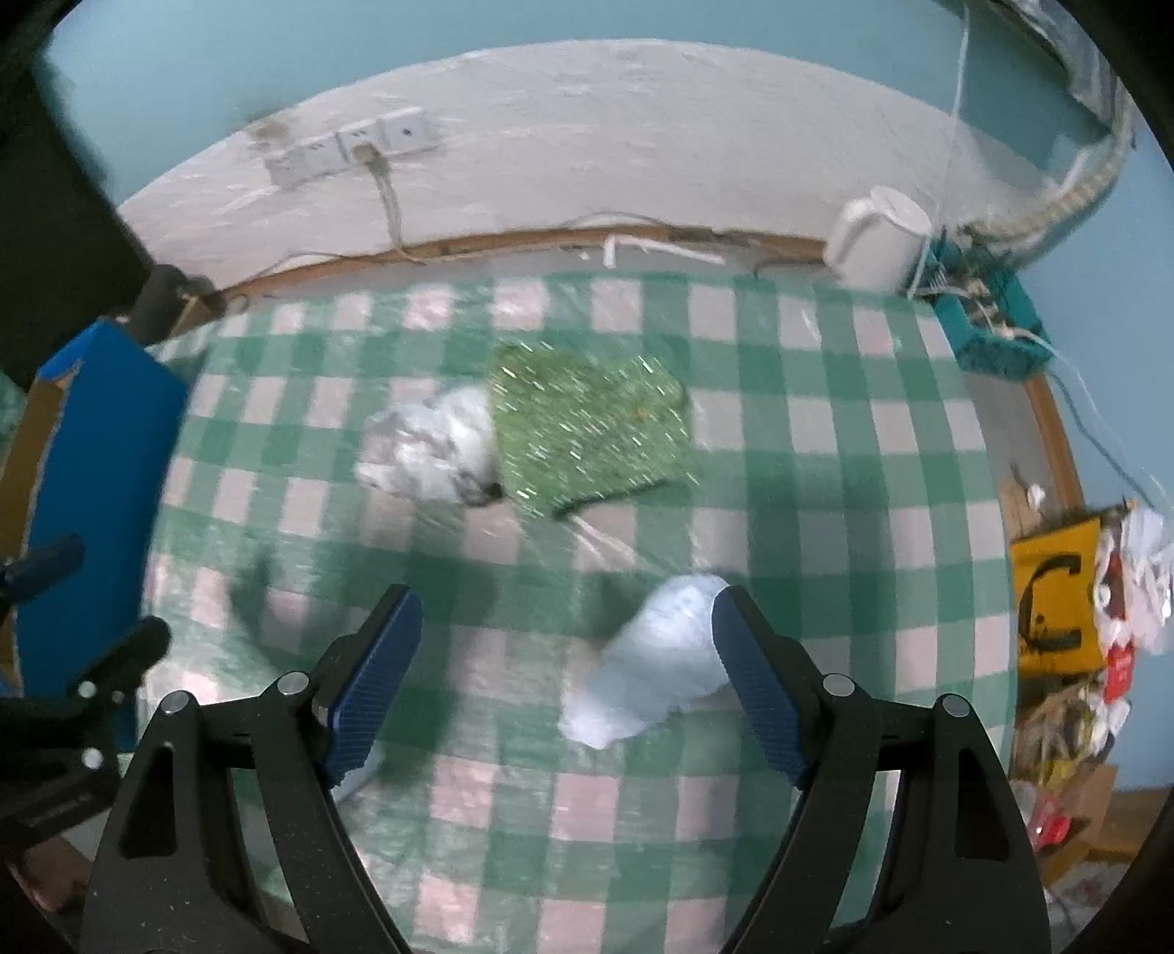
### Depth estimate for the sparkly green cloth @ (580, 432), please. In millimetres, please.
217 millimetres

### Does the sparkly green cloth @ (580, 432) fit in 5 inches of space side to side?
yes

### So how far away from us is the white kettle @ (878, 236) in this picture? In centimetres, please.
51.4 centimetres

